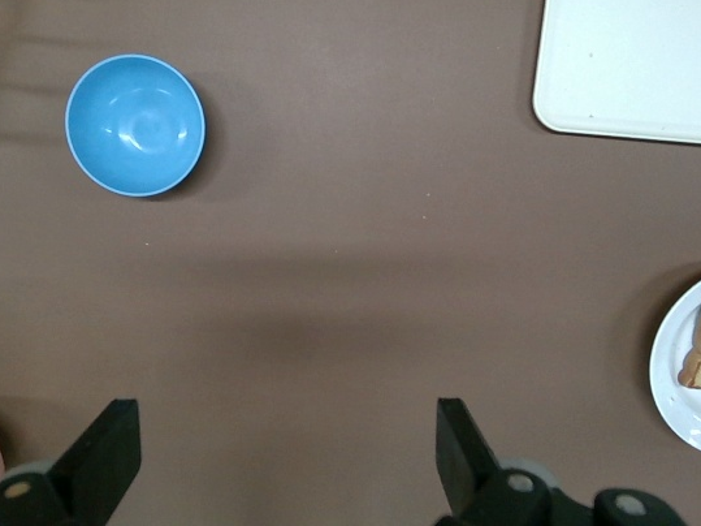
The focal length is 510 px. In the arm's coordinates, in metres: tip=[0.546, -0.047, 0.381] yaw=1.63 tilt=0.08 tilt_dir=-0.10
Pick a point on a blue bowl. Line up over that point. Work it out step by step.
Blue bowl: at (133, 112)
Spot straight below the gripper: (316, 218)
Gap right in the image ≈ -0.190 m
Gap up in the image ≈ 0.115 m
Image right, in the arm's axes = (cos(yaw), sin(yaw)) = (cos(1.63), sin(1.63)) = (-0.059, 0.998)
Image up, in the arm's axes = (-sin(yaw), cos(yaw)) = (-0.998, -0.059)
Move = gap right × image right + gap up × image up = -0.190 × (-0.059, 0.998) + 0.115 × (-0.998, -0.059) = (-0.104, -0.196) m
Goal = tip + move = (0.546, -0.047) + (-0.104, -0.196) = (0.442, -0.243) m
Length of the move = √((-0.104)² + (-0.196)²) = 0.222 m
Already lined up (within 0.02 m)? 0.222 ≥ 0.02, so no
